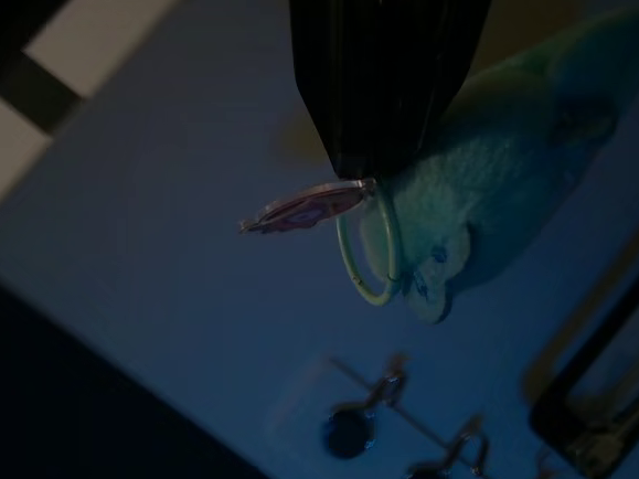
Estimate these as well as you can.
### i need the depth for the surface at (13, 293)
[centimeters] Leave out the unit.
19.8

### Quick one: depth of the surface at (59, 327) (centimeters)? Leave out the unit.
19.9

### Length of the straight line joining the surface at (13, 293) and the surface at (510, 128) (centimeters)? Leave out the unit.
21.0

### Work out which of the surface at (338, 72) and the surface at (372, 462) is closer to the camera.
surface at (338, 72)

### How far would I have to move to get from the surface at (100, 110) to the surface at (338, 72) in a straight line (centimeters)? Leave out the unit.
16.5

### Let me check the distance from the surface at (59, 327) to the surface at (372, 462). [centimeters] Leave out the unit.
15.7

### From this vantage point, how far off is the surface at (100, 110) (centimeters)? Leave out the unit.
20.1

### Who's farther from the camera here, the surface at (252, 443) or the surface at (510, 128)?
surface at (252, 443)

